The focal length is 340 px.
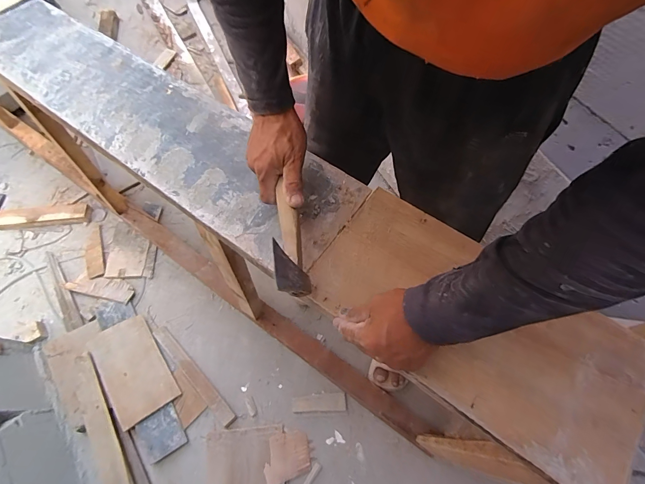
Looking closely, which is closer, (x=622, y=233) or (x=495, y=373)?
(x=622, y=233)

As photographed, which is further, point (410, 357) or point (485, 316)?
point (410, 357)

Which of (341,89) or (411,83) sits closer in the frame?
(411,83)

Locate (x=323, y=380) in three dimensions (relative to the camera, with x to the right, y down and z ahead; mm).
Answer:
(2, 407, 986)

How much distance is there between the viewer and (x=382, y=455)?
90.6 centimetres

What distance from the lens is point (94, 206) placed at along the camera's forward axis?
4.051 feet

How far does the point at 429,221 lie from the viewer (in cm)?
51.2

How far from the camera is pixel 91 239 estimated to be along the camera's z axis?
1.188m

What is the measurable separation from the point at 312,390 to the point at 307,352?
0.120m

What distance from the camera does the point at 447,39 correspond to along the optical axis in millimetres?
250

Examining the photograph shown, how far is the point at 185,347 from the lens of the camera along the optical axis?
1.021 meters

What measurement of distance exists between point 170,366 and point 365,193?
0.817 m

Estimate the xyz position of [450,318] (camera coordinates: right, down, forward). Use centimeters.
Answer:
(12.5, 7.5, 32.9)

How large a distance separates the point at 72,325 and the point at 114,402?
0.306 m

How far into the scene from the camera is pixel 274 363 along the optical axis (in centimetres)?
101.6

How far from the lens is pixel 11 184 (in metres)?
1.285

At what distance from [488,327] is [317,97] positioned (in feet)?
1.384

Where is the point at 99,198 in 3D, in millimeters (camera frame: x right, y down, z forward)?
(-778, -153, 1171)

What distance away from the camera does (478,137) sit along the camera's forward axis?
0.453m

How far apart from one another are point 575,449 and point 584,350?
12.0 cm

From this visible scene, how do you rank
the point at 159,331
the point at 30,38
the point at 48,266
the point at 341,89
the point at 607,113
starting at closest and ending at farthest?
the point at 341,89 < the point at 607,113 < the point at 30,38 < the point at 159,331 < the point at 48,266

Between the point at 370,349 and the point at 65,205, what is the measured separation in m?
1.352

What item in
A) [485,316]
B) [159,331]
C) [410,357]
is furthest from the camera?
[159,331]
